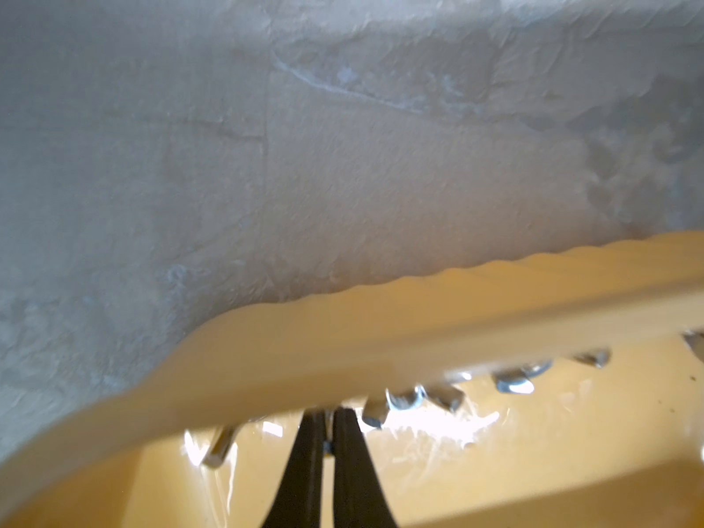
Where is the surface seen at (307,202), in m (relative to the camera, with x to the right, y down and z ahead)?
(-0.014, -0.018, 0.092)

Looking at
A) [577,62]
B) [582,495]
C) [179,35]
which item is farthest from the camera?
[582,495]

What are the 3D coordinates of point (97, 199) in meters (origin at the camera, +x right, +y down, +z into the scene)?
(-0.075, -0.018, 0.081)

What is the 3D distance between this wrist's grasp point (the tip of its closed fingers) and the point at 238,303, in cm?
4.8

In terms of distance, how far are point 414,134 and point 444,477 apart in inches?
4.75

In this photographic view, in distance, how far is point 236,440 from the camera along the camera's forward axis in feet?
0.353

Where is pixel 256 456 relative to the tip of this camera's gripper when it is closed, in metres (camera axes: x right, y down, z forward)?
(-0.030, 0.019, 0.014)

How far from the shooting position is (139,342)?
0.093 metres

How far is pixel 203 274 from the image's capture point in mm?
93

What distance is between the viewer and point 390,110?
0.090 m

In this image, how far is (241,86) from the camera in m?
0.082

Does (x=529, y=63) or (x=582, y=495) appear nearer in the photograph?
(x=529, y=63)

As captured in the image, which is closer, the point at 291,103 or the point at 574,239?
the point at 291,103

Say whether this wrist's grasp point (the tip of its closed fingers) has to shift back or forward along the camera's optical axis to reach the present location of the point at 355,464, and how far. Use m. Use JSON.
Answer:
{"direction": "back", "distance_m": 0.024}

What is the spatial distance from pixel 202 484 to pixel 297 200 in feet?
0.346

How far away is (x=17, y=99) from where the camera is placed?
7.3 centimetres

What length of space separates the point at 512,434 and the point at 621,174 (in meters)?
0.097

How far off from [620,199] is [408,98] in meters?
0.083

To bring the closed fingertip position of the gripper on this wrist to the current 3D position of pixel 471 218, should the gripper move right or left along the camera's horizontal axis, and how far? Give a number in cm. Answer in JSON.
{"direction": "right", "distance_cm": 4.7}

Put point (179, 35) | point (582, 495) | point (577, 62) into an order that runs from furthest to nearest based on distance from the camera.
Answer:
point (582, 495) > point (577, 62) > point (179, 35)

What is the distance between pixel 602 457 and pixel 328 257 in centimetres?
14.1

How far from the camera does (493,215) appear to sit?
10.4 cm

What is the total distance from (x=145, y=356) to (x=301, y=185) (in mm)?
74

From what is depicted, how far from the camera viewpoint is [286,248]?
95 millimetres

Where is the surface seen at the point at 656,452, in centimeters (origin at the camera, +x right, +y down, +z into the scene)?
(12.9, 7.5, 13.7)

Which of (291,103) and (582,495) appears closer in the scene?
(291,103)

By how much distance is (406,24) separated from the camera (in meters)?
0.086
